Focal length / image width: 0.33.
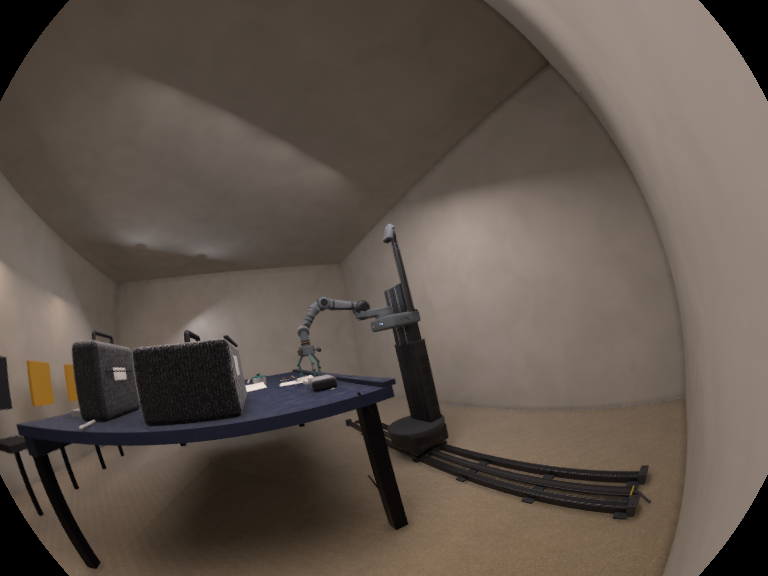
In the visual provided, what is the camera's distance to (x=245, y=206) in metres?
2.432

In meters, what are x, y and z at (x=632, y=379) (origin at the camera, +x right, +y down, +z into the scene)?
(1.650, 0.607, 1.057)

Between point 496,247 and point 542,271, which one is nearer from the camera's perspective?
point 542,271

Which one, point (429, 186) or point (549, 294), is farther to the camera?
point (429, 186)

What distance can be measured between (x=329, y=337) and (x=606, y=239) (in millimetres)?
4346

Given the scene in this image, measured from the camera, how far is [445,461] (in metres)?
1.426

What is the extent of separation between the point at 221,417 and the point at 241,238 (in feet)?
9.634

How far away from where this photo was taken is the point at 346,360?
15.140ft

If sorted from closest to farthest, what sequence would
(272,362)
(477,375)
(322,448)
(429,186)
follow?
(322,448), (477,375), (429,186), (272,362)

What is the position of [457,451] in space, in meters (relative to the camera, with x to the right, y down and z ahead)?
(0.503, 1.119, 1.466)

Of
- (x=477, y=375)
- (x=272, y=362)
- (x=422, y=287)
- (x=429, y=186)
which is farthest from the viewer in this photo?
(x=272, y=362)

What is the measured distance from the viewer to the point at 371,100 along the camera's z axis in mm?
1553

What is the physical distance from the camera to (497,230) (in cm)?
201.1

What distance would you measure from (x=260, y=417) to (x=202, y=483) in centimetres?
158.9

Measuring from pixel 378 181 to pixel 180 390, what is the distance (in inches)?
102.71

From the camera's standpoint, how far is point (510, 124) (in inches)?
66.21

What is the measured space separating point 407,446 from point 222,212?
9.439 ft

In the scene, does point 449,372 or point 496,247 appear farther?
point 449,372

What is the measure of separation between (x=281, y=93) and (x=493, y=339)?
2.587 m

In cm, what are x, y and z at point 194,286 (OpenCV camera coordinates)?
(-328.5, -2.6, 362.3)

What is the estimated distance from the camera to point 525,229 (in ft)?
5.823

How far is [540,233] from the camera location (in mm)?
1665

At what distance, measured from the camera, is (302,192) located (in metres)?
2.519
